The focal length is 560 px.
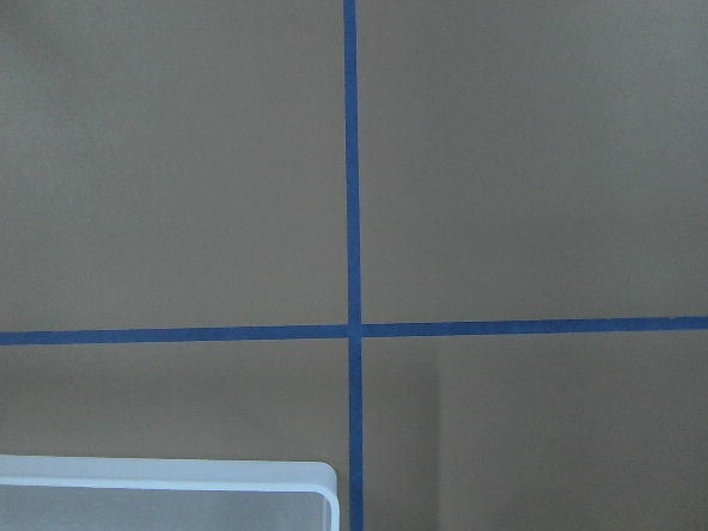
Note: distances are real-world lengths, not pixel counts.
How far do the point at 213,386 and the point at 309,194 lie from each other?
16.2 cm

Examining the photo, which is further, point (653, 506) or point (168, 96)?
point (168, 96)

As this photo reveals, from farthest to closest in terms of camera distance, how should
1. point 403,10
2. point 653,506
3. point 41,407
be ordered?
point 403,10
point 41,407
point 653,506

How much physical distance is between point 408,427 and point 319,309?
4.25 inches

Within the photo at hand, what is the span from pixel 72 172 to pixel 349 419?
0.951 feet

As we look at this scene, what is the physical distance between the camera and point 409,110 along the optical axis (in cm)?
43.6

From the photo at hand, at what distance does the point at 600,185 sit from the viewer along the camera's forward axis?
422mm

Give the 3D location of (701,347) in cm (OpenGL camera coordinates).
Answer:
(25.3, -6.0, -40.3)

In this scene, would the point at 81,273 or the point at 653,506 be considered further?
the point at 81,273

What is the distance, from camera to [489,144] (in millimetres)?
430

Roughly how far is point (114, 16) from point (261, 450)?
0.37 m

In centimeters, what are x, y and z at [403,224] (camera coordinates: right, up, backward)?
(3.8, 3.2, -42.4)

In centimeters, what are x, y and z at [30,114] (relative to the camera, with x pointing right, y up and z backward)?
(-26.1, 12.2, -44.8)

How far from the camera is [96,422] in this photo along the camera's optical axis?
1.358 feet

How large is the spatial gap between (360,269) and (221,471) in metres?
0.17

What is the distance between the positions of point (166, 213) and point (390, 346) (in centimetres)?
20.1

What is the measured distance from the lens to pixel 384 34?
0.45 meters

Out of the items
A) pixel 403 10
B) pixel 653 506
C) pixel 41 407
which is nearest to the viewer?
pixel 653 506

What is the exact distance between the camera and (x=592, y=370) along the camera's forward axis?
0.40m

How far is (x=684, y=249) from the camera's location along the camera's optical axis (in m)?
0.41

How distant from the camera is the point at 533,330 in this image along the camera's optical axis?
1.345 ft

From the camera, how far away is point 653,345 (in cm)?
40.5
